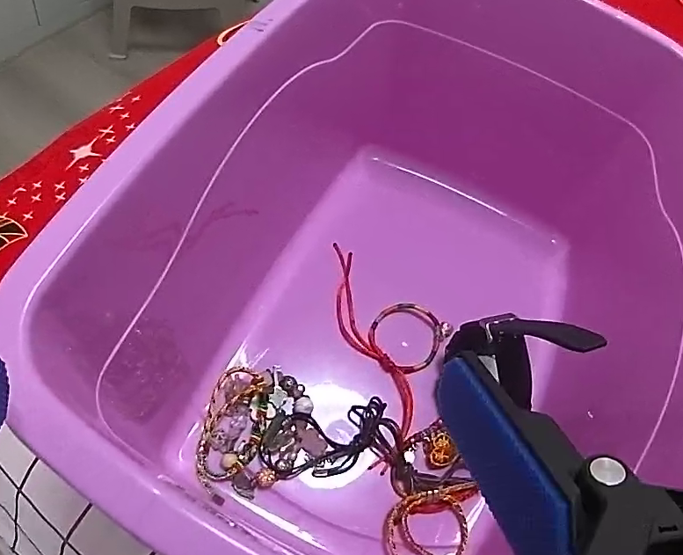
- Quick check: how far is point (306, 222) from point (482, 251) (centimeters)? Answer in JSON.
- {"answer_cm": 13.8}
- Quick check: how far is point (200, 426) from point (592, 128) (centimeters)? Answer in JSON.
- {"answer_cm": 33.1}
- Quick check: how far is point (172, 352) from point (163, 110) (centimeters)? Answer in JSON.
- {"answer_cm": 12.6}
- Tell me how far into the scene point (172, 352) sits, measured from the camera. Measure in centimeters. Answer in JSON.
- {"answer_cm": 25.9}
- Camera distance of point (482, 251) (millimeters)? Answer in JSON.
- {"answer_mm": 409}
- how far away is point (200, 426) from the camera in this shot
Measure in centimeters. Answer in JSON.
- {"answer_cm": 30.9}
